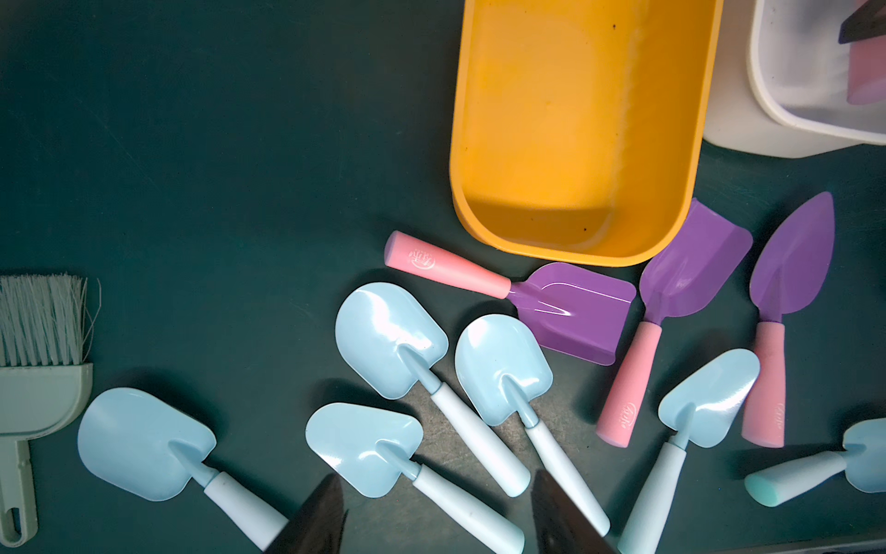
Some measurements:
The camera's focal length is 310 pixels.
**Does the light blue shovel at (146, 447) lie within pixel columns 0 to width / 2?**
yes

**A curtain drawn sideways across the camera's view hides the light blue shovel at (146, 447) sooner than the pointed blue shovel at (367, 441). Was it drawn from the right or left?**
left

